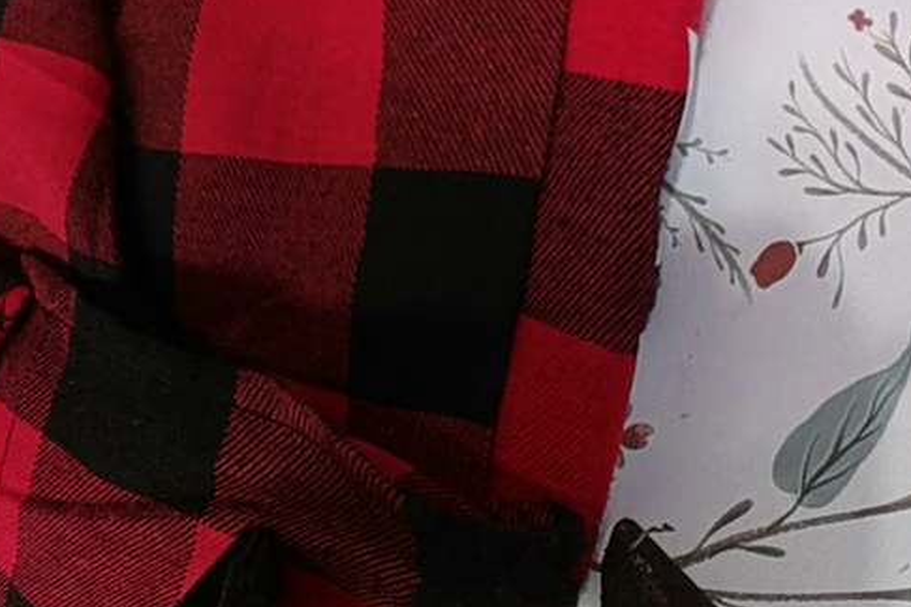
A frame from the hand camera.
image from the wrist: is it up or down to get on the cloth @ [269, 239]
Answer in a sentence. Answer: Go up to aim at the cloth @ [269, 239].
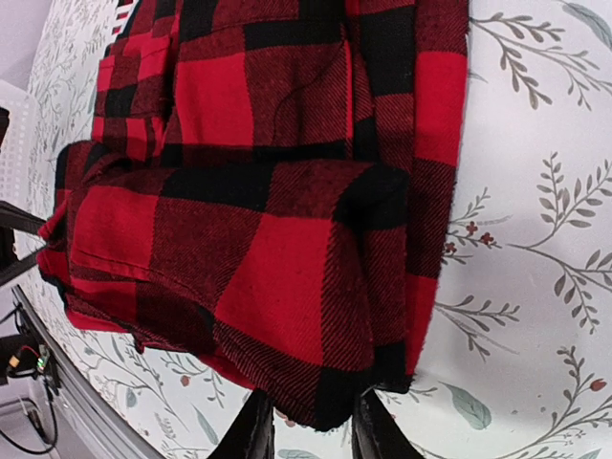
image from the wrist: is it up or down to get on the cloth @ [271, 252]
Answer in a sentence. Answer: Go up to aim at the cloth @ [271, 252].
